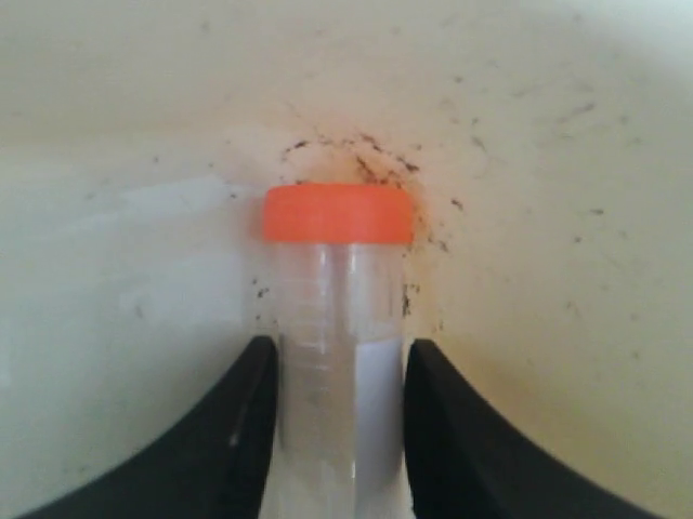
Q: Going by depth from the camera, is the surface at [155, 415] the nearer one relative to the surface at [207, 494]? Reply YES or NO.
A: NO
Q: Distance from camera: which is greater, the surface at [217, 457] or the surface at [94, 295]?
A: The surface at [94, 295]
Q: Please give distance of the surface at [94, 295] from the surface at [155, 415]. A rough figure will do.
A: 0.03 m
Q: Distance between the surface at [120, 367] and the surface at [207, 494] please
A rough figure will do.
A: 0.06 m
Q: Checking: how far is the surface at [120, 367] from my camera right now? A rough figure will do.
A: 0.11 m
